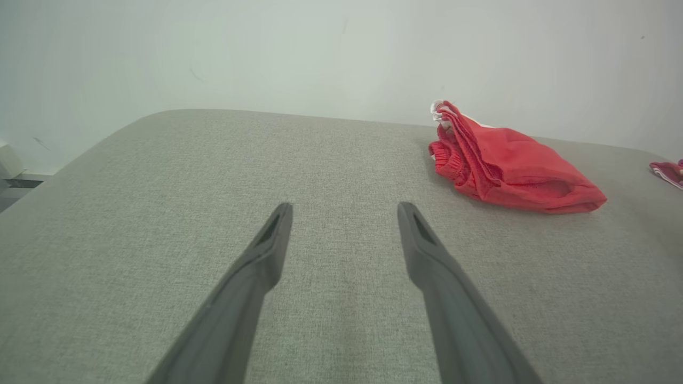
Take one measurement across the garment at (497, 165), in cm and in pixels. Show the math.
True span ≈ 18.3 cm
Opposite edges: (438, 140), (596, 208)
Apparent span = √((596 − 438)² + (208 − 140)²) = 172 px
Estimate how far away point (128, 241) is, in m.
0.210
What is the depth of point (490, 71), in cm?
56.6
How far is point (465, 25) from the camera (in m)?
0.514
